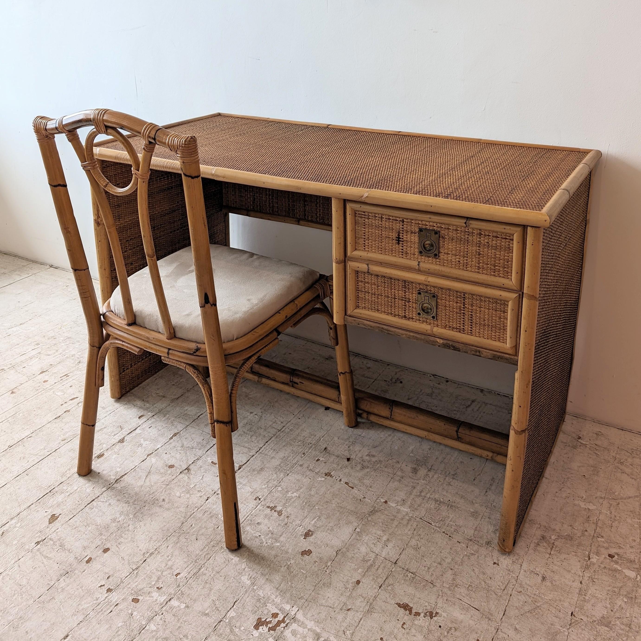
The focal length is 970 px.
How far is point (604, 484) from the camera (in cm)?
220.4
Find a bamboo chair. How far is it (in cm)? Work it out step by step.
Location: (168, 340)
Opposite edges: (72, 115), (238, 545)
Apparent span = sqrt((238 - 72)^2 + (545 - 115)^2) = 461 px
Actual span: about 94.8 cm
Distance = focal length * actual span / apparent span = 970 * 94.8 / 461 = 199.5 cm
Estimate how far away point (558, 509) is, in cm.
213.4
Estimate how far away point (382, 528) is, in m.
2.094
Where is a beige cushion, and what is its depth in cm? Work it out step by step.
Location: (232, 291)
Opposite edges: (111, 302), (315, 281)
Apparent span = sqrt((315 - 111)^2 + (302 - 281)^2) = 205 px
Actual span: about 45.1 cm
Distance = focal length * actual span / apparent span = 970 * 45.1 / 205 = 213.4 cm
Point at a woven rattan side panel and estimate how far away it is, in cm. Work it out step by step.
Location: (554, 337)
Opposite edges: (518, 529), (587, 178)
Apparent span = sqrt((587 - 518)^2 + (529 - 178)^2) = 358 px
Actual span: about 76.9 cm
Distance = focal length * actual span / apparent span = 970 * 76.9 / 358 = 208.4 cm
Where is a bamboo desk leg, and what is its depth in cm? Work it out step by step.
Location: (521, 391)
Opposite edges: (506, 550), (537, 229)
Apparent span = sqrt((537 - 506)^2 + (550 - 229)^2) = 322 px
Actual span: about 63.2 cm
Distance = focal length * actual span / apparent span = 970 * 63.2 / 322 = 190.4 cm
